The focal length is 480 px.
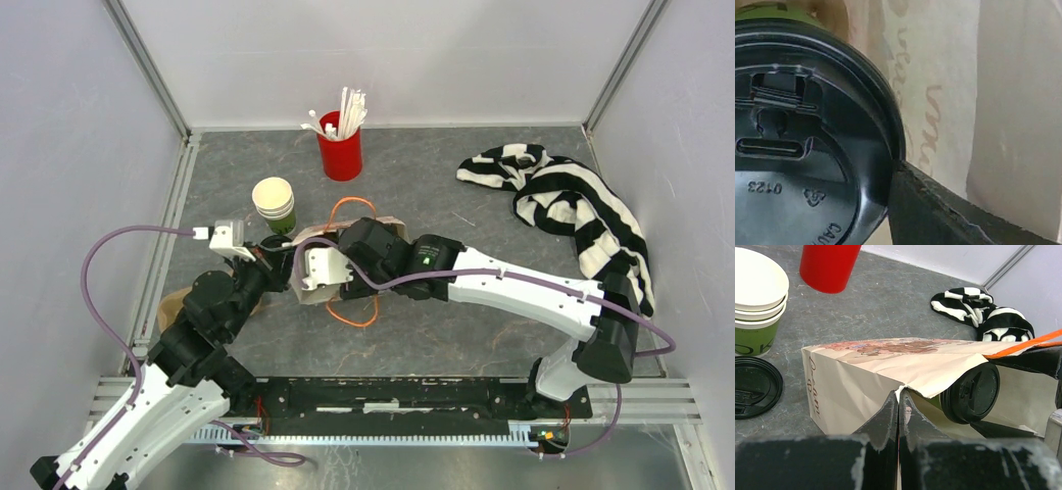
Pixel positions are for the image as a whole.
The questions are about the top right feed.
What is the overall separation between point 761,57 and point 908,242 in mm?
62

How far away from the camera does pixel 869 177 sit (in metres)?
0.143

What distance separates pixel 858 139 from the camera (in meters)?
0.138

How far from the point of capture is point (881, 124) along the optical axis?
140mm

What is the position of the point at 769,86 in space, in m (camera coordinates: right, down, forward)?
(-0.035, -0.010, 0.128)

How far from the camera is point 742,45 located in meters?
0.128

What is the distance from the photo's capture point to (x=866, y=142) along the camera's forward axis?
0.138m

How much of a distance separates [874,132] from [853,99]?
0.012 m

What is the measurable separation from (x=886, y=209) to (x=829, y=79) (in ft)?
0.150

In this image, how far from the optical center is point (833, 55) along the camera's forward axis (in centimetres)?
13.6

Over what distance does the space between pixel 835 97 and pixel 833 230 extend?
0.144 feet

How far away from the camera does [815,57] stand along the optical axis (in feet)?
0.435

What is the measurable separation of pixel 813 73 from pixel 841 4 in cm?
8.3

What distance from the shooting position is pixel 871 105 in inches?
5.46

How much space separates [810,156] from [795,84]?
0.022m

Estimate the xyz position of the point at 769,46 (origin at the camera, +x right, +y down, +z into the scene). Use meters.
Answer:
(-0.035, -0.021, 0.130)

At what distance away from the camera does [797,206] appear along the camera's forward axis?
143mm

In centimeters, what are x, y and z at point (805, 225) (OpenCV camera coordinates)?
(-2.8, 3.2, 14.6)
